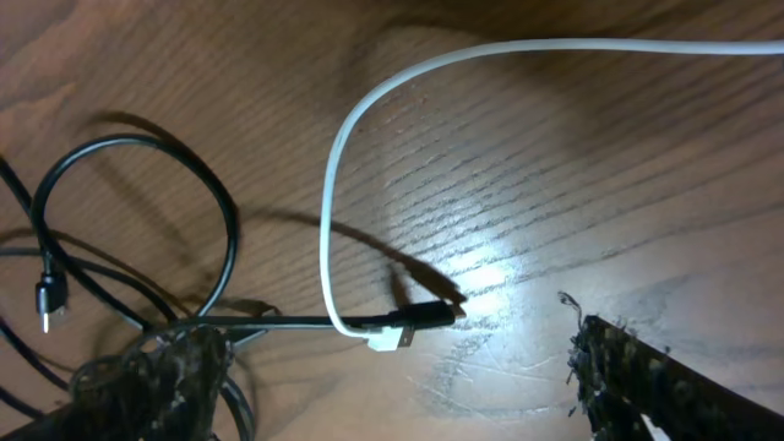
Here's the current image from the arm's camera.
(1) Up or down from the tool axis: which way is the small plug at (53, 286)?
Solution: down
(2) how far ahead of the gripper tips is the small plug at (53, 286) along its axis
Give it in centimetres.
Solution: 11.2 centimetres
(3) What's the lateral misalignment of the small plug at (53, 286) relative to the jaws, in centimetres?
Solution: 18.9 centimetres to the left
